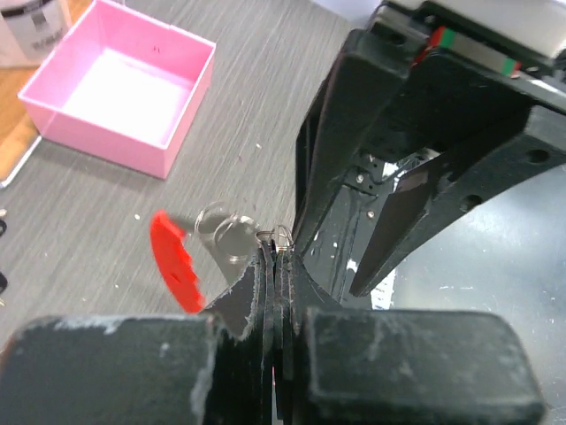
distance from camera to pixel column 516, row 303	507 mm
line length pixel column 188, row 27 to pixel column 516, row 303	645 mm
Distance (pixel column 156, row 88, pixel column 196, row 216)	192 mm
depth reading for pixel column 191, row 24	532 mm
